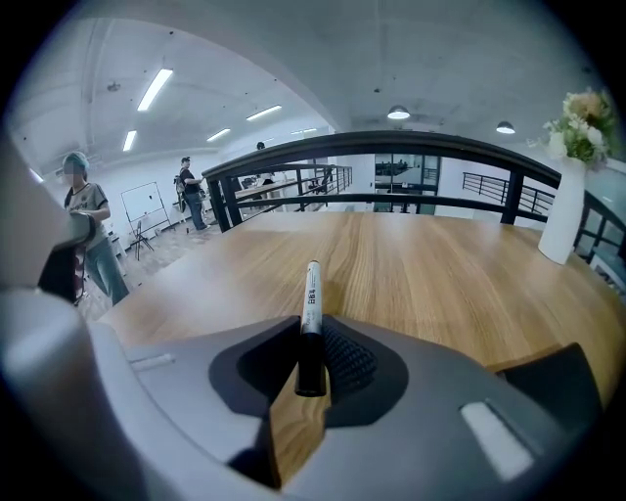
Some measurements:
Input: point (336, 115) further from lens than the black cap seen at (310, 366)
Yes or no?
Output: yes
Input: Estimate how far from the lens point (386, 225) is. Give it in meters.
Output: approx. 0.339 meters
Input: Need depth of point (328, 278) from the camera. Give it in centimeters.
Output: approx. 19.8 centimeters
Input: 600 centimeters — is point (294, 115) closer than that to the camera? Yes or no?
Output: yes
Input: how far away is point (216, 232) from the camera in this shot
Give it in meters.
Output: approx. 3.108 meters
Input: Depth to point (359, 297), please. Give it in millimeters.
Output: approx. 161 millimeters
